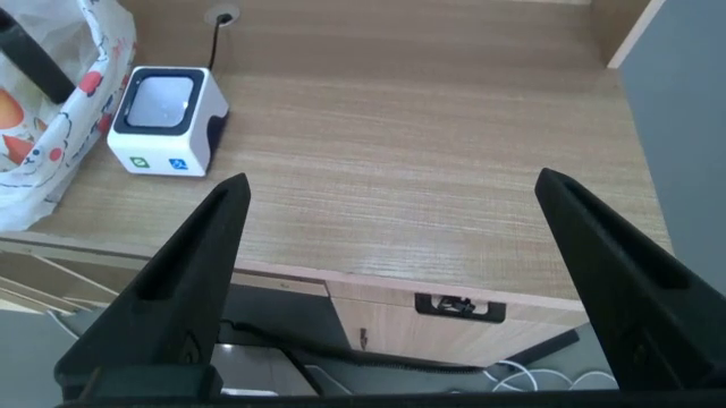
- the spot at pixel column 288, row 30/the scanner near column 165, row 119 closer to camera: scanner near column 165, row 119
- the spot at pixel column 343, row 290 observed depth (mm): 483
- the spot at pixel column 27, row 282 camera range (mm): 893
